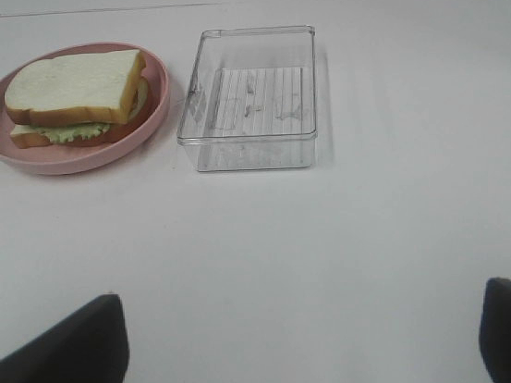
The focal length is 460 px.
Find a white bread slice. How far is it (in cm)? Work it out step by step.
Position in the image: (68, 90)
Edge pixels: (6, 92), (137, 86)
Span in the image = sqrt((137 - 6)^2 + (92 - 86)^2) = 131 px
Actual span: about 13.5 cm
Distance from the camera = focal length * actual span / span in the image = 460 * 13.5 / 131 = 47.4 cm
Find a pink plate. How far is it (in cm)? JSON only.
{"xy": [54, 160], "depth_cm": 47.2}
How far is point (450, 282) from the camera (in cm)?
36.0
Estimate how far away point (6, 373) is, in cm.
8.2
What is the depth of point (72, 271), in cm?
38.9
